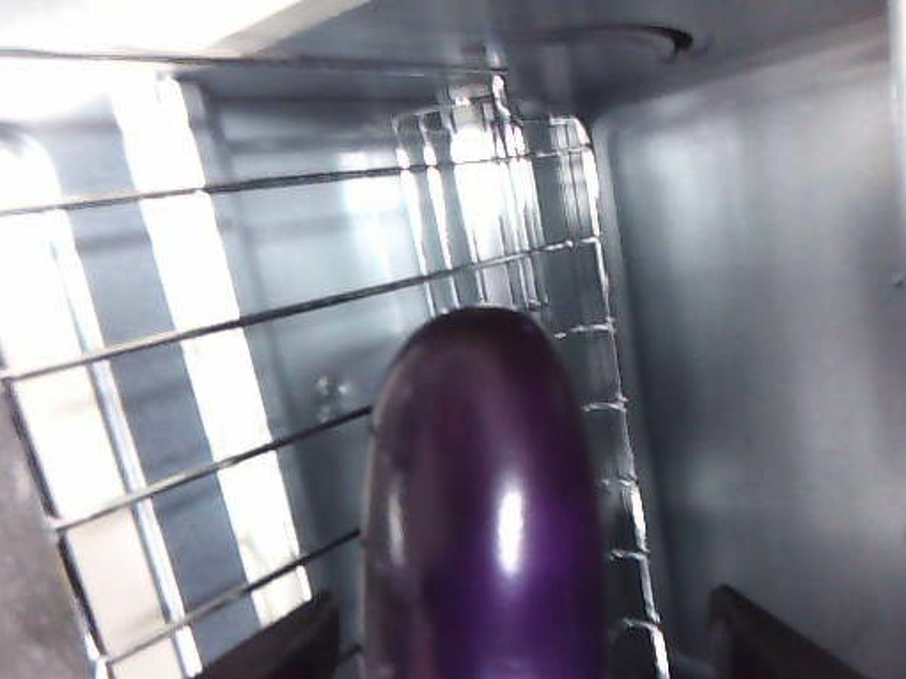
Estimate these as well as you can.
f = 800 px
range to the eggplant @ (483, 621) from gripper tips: 12 mm
